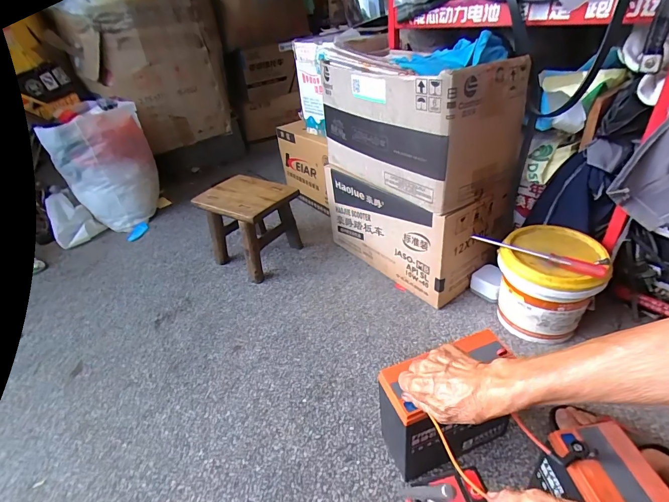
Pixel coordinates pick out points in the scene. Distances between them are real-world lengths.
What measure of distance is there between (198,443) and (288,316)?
1.047 feet

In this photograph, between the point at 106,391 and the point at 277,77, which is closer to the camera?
the point at 106,391

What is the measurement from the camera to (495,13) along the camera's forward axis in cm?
70.8

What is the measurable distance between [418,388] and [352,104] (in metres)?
0.598

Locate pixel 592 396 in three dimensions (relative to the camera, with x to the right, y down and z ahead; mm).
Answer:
(216, 122, 305)

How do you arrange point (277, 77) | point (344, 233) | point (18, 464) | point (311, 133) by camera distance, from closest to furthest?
point (18, 464)
point (344, 233)
point (311, 133)
point (277, 77)

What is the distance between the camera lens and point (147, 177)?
1.379m

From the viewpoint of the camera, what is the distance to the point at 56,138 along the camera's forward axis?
1188 millimetres

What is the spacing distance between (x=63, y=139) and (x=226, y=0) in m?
1.161

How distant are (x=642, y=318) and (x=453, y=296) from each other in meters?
0.376

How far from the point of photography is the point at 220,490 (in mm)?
554

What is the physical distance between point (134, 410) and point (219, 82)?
54.71 inches

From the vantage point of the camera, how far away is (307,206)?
4.282ft

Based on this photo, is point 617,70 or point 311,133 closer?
point 617,70

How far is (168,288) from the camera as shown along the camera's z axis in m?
1.002

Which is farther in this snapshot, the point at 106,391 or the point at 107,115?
the point at 107,115

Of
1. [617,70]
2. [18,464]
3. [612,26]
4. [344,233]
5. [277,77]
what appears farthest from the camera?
[277,77]

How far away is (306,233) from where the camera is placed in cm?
115.9

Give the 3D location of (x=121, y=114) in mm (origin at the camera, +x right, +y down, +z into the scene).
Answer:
(-736, -472, 1254)

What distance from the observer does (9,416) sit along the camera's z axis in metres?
0.712

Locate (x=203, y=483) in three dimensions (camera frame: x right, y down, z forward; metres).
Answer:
(-0.203, 0.362, 0.564)

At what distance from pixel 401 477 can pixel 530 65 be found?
2.404 feet

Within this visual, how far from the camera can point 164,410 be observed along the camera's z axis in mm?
682
